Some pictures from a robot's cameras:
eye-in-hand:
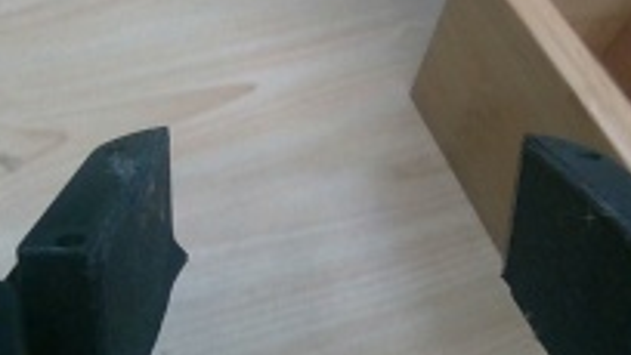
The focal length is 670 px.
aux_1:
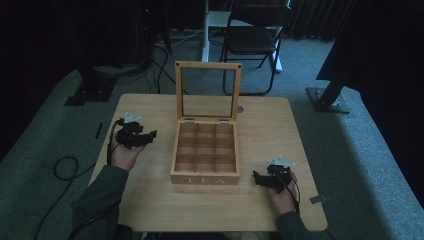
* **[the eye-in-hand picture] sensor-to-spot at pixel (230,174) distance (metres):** 0.237
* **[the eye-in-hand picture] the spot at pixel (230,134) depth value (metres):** 0.246
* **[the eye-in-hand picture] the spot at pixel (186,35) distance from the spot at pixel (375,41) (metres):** 0.077
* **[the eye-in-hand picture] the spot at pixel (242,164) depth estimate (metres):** 0.240
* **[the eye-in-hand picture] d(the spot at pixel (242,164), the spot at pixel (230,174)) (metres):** 0.006
